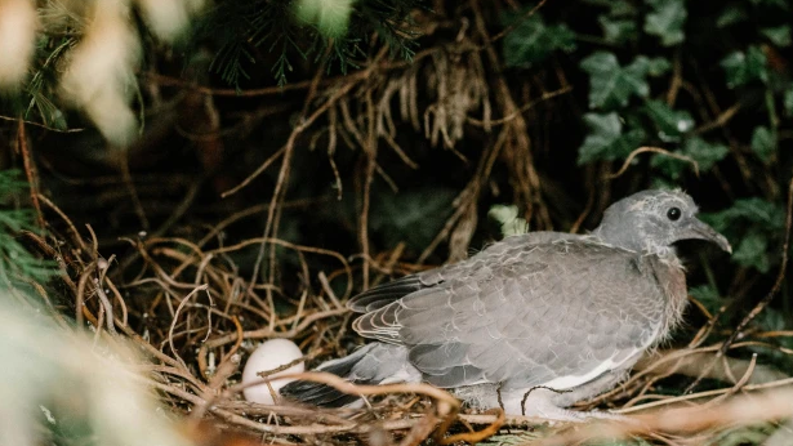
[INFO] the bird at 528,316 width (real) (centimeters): 10.7
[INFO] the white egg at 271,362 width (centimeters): 2.7
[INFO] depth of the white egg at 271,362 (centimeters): 45.1
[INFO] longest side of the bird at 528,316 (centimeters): 26.9
